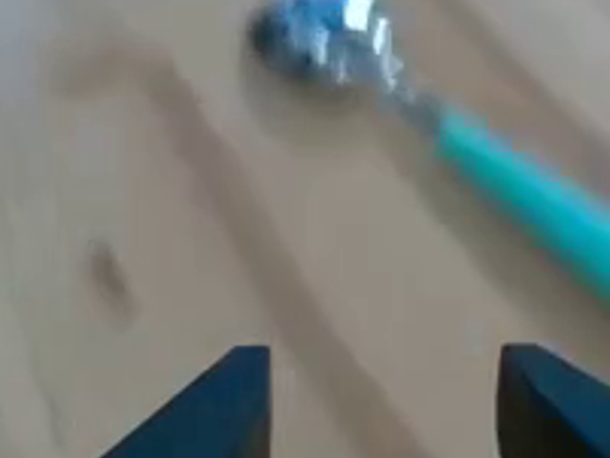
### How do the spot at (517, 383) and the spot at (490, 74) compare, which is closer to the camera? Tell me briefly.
Going with the spot at (517, 383).

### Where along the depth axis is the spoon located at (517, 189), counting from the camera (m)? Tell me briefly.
About 0.280 meters.

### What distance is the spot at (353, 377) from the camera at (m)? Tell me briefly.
Looks like 0.262 meters.

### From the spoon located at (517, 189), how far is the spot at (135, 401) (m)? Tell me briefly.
Approximately 0.121 meters.

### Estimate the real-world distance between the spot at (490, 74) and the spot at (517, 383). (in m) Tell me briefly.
0.230 meters

